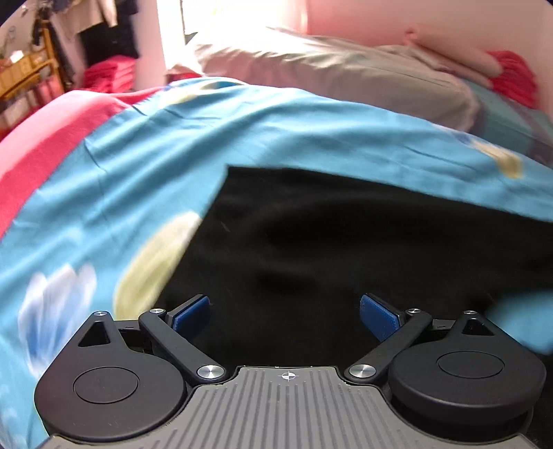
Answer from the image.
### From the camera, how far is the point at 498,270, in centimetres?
I'd estimate 20.1 cm.

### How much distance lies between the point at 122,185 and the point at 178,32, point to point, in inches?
roughly 72.5 in

